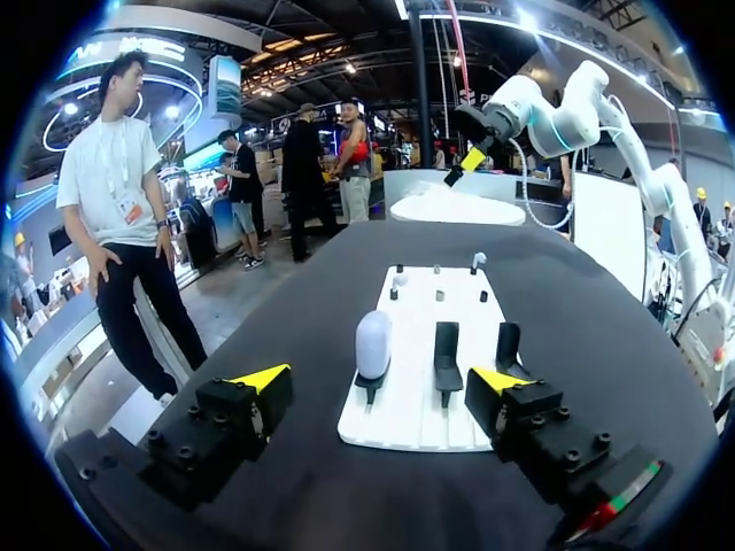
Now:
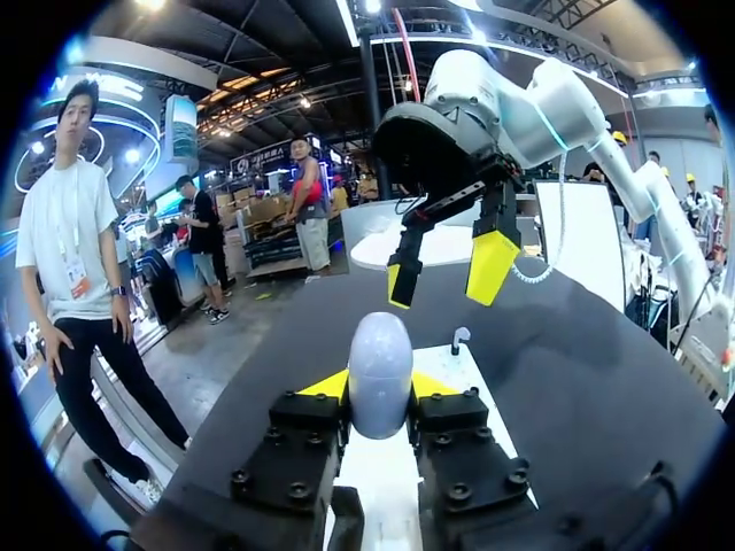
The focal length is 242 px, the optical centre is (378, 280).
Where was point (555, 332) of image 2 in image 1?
[558, 278]
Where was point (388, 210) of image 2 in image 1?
[428, 175]
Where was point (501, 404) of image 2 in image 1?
[504, 309]
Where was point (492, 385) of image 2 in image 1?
[500, 298]
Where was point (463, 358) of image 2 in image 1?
[478, 277]
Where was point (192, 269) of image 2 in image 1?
[230, 217]
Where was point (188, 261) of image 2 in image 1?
[227, 210]
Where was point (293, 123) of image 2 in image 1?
[337, 87]
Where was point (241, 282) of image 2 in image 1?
[277, 234]
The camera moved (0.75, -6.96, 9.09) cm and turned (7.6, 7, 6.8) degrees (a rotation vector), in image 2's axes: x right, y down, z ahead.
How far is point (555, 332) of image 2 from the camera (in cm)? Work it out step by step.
Match in image 1: (558, 278)
Lens distortion: too large to triangulate
Depth ≈ 28.8 cm
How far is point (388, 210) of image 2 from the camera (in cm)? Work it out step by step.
Match in image 1: (428, 175)
Lens distortion: too large to triangulate
Depth ≈ 135.3 cm
